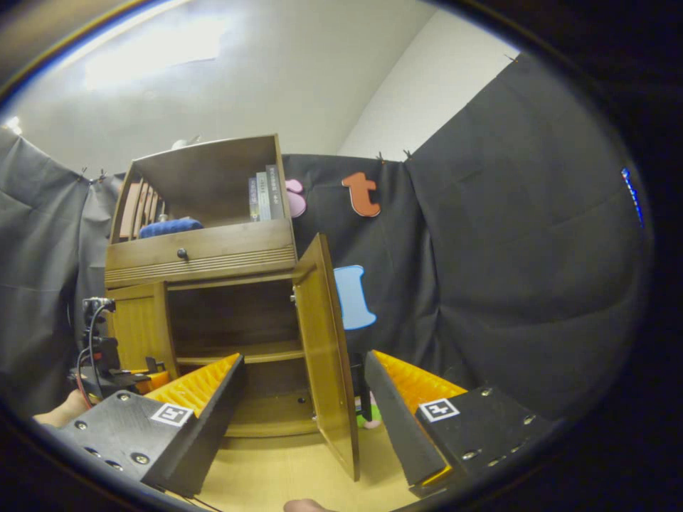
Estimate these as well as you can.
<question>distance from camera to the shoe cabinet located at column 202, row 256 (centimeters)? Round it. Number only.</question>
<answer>44</answer>
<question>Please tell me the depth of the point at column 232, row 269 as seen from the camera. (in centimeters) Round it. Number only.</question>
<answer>46</answer>
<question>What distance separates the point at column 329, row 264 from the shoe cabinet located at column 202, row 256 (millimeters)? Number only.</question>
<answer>356</answer>
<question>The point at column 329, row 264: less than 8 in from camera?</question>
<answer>No.</answer>
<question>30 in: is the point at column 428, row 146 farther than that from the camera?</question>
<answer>Yes.</answer>
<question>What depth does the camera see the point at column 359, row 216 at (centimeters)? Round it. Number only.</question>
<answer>106</answer>
